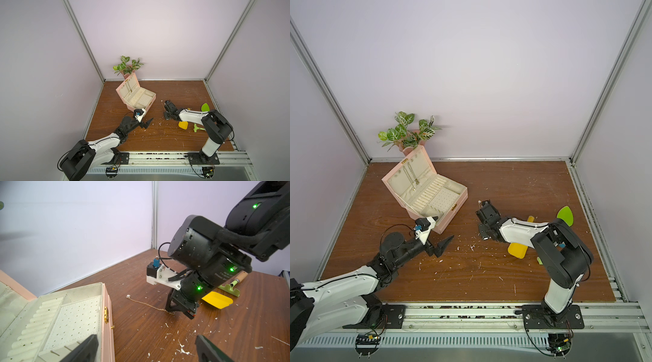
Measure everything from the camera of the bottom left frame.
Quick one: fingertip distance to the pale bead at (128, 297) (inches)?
About 10.6 in
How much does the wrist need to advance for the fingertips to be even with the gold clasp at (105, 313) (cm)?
About 10.3 cm
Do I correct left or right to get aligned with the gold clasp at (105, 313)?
Left
